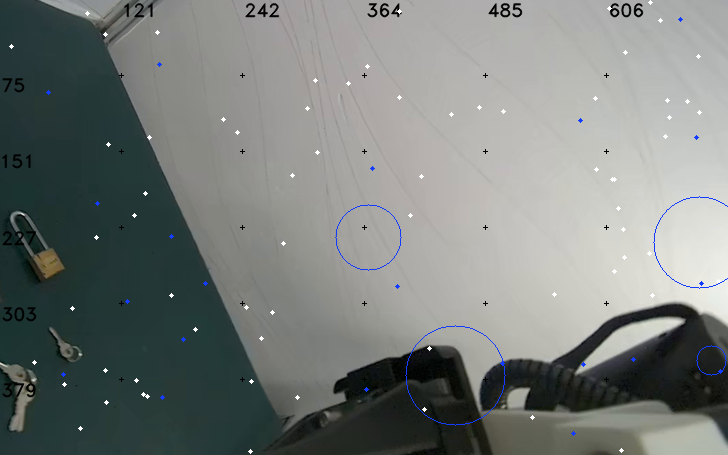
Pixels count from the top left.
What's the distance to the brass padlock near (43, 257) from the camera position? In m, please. 0.410
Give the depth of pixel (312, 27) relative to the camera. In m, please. 0.712
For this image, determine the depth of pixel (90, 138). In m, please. 0.569
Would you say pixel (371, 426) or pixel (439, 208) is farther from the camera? pixel (439, 208)
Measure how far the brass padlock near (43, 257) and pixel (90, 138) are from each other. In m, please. 0.221
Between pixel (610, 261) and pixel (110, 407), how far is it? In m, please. 0.643
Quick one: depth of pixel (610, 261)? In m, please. 0.689
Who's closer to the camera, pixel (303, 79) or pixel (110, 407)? pixel (110, 407)
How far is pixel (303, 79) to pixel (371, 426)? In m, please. 0.639
